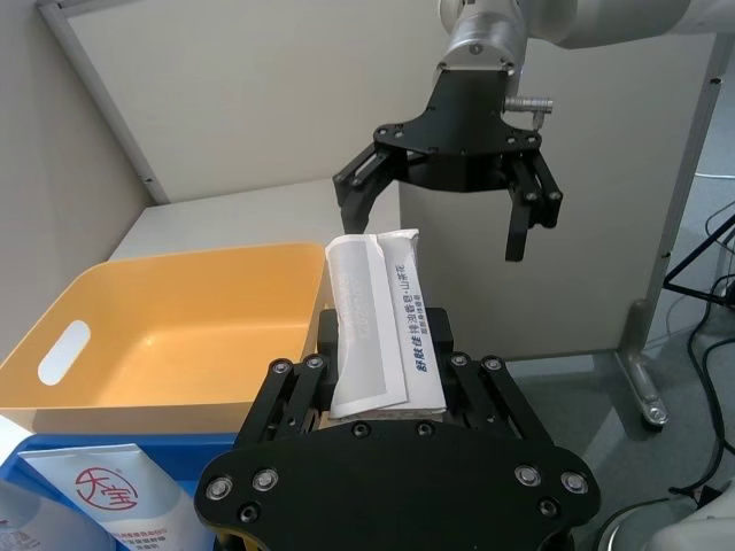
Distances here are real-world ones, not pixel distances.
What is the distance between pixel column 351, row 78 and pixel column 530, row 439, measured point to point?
Approximately 29.4 inches.
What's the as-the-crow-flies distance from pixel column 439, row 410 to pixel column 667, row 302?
Approximately 69.7 inches.
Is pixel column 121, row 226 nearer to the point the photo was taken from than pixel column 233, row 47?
No.
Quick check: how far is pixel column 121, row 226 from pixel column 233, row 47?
Approximately 15.9 inches.
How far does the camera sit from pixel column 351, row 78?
Approximately 30.1 inches.
